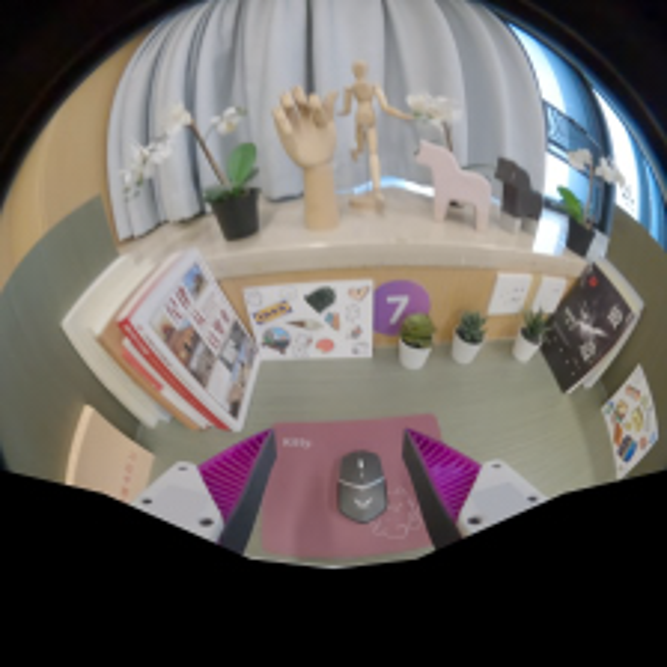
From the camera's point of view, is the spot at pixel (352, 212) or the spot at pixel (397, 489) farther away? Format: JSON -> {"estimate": "spot at pixel (352, 212)"}
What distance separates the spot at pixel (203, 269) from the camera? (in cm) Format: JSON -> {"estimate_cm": 36.5}
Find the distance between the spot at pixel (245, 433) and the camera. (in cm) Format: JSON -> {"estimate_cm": 38.2}
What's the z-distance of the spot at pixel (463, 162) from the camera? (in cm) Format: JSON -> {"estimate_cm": 52.0}
